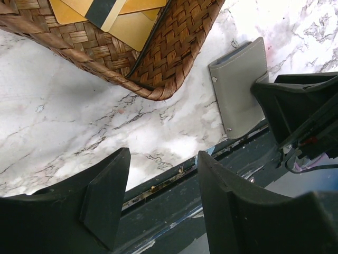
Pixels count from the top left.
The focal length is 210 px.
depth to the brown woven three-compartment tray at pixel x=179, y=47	5.3 inches
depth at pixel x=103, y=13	6.0 inches
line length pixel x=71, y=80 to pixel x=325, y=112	7.9 inches
